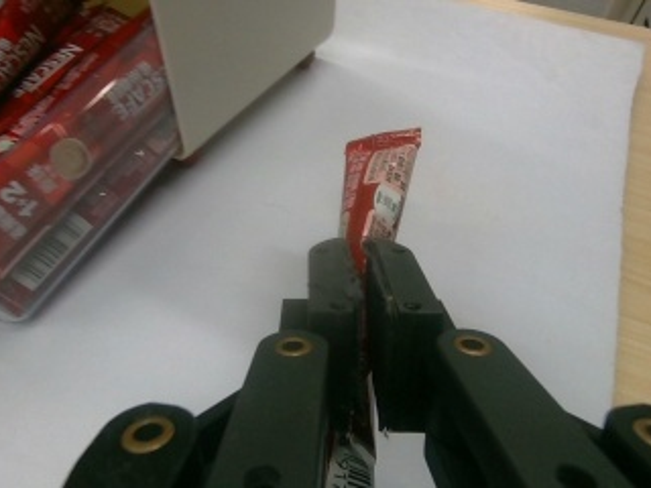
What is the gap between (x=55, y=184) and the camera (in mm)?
156

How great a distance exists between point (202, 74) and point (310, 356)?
0.556ft

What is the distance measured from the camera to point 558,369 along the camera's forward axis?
0.17 m

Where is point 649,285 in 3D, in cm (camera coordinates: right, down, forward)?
(16.0, 2.1, 22.1)

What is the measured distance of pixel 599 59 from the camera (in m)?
0.34

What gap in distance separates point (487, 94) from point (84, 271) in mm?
262

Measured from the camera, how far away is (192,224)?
210mm

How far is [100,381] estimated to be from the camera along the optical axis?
0.524 ft

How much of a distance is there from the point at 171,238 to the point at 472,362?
0.548 ft

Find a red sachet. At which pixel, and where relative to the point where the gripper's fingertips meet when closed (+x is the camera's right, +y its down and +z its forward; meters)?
[381, 188], offset (0.009, -0.022, 0.010)

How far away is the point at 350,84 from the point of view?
0.29 m

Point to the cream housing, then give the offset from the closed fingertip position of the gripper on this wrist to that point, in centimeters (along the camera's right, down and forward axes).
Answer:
[230, 55], offset (-5.2, -9.7, 9.9)

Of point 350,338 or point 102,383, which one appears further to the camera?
point 102,383

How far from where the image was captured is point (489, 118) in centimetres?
27.9

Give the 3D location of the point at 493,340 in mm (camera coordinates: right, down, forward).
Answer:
(27, 16, 73)

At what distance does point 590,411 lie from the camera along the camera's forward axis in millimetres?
164

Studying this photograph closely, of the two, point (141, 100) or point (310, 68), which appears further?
point (310, 68)

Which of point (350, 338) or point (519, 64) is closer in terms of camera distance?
point (350, 338)
